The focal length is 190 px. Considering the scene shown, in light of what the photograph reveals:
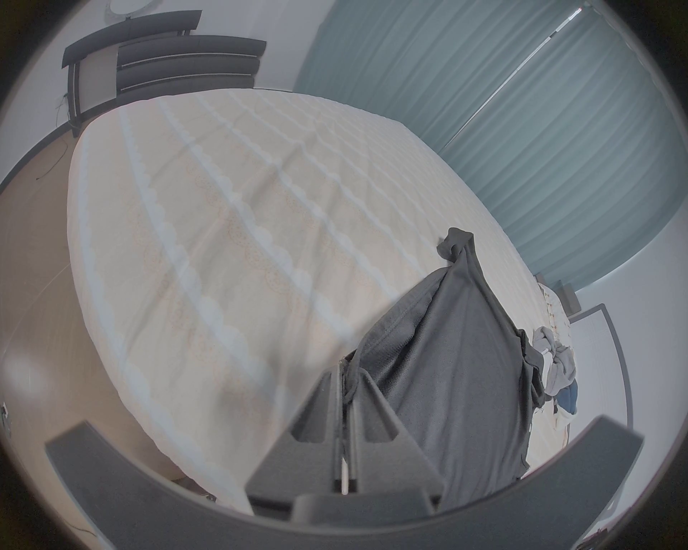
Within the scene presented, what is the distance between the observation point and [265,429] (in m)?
0.095

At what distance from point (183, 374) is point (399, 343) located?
0.174 m

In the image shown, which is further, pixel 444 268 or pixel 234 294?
pixel 444 268

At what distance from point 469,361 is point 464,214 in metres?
0.489

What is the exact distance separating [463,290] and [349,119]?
583 mm

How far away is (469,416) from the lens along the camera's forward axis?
0.536ft

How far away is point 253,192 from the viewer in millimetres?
178

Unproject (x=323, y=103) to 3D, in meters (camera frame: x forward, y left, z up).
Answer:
(0.472, 0.064, 0.557)

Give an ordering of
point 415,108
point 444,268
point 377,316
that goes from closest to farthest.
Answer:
point 377,316
point 444,268
point 415,108

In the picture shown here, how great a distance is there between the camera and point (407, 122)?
3.774 feet

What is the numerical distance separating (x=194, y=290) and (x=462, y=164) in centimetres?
163.7

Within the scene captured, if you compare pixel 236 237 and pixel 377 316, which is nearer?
pixel 236 237

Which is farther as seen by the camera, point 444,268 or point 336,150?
point 336,150

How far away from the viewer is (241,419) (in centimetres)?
9.2

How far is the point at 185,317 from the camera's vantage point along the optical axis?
0.340 feet

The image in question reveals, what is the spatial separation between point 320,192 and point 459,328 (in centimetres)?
26.1

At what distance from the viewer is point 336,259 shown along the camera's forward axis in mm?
190

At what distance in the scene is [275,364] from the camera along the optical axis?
0.395 ft

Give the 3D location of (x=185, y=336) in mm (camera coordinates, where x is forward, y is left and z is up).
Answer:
(99, 107, -42)

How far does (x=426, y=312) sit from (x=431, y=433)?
0.130 m

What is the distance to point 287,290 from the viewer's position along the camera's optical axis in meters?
0.151

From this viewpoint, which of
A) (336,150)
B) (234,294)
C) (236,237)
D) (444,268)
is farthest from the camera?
(336,150)

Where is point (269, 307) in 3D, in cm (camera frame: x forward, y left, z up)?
(13.7, 5.7, -2.5)
